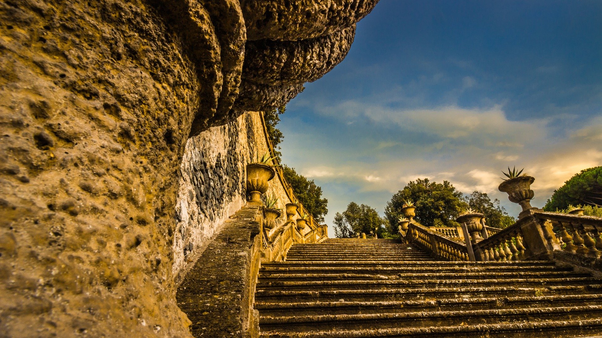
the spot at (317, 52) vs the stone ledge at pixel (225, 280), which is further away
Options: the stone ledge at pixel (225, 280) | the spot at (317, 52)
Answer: the stone ledge at pixel (225, 280)
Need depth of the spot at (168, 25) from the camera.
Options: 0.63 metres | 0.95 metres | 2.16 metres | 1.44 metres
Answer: 2.16 metres
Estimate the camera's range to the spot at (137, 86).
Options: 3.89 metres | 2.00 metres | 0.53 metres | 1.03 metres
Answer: 2.00 metres
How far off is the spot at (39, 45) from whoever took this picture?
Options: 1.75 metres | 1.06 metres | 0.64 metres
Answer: 1.75 metres
